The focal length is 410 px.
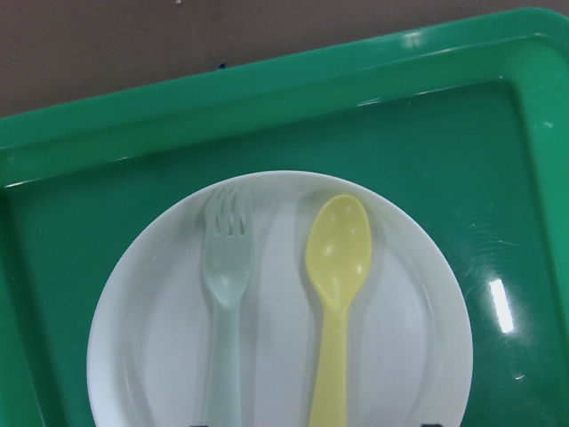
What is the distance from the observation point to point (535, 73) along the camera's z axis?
209mm

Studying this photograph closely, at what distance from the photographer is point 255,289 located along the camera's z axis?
0.199m

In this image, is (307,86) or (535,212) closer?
(307,86)

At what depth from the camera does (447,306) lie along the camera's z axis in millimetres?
204

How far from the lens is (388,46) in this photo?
0.177 m

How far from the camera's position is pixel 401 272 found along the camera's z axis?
0.667 feet

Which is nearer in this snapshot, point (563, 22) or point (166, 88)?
point (166, 88)

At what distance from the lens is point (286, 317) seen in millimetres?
201

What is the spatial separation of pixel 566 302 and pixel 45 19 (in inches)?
11.95

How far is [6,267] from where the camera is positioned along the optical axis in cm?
19.4

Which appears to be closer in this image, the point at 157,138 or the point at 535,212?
the point at 157,138

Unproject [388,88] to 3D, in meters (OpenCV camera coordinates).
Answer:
(0.051, -0.062, 0.202)

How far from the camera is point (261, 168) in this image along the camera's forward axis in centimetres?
20.6

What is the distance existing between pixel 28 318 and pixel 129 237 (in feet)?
0.200

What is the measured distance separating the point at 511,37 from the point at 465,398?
173mm

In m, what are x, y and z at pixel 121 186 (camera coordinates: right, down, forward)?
(-0.079, -0.014, 0.199)

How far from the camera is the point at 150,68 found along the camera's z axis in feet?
0.677

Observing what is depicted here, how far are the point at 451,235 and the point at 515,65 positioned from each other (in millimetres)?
92

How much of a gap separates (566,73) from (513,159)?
0.046 meters

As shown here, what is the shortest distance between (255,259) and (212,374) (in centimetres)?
6.0

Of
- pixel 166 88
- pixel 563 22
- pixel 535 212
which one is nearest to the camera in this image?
pixel 166 88

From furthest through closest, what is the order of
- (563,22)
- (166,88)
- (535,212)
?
(535,212) > (563,22) > (166,88)

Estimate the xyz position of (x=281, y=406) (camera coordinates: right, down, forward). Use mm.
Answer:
(-2, 93, 200)
